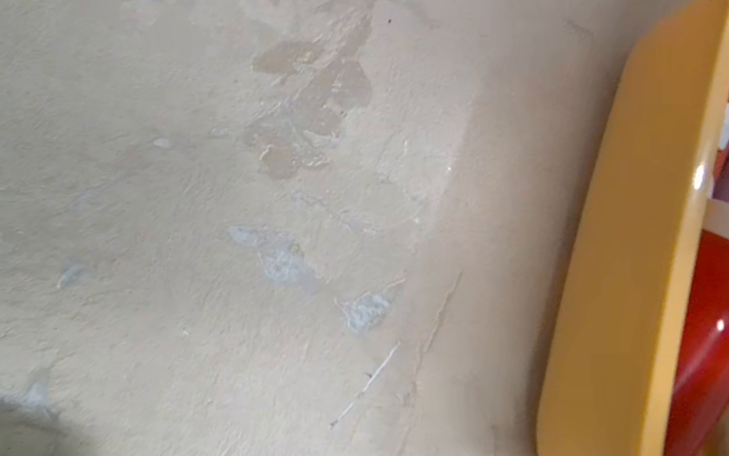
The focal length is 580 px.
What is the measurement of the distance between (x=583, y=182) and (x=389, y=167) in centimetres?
9.6

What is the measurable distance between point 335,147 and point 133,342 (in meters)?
0.100

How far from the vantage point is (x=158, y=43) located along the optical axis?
206 millimetres

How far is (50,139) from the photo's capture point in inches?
7.44

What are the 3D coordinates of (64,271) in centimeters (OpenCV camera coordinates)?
(-10.0, 1.3, 18.6)

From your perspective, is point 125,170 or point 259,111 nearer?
point 125,170

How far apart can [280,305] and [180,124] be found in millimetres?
71

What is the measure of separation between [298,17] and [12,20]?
10.2 cm

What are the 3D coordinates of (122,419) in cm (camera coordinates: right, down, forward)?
(-8.1, 5.9, 18.8)

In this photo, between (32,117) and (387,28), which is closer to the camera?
(32,117)

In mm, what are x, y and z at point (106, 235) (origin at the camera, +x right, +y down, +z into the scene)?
(-89, 2, 193)

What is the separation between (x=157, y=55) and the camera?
0.205 meters

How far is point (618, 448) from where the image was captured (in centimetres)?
19.2

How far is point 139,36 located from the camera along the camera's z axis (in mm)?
204

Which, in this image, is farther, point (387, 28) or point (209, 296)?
point (387, 28)

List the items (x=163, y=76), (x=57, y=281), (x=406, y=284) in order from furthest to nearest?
(x=406, y=284) > (x=163, y=76) > (x=57, y=281)

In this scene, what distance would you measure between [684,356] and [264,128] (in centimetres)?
17.1

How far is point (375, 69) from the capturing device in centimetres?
23.8

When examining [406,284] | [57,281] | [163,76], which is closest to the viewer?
[57,281]

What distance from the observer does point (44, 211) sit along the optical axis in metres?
0.186

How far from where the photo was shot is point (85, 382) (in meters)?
0.186

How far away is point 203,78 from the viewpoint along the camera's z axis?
0.211 m

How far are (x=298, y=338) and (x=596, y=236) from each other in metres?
0.123
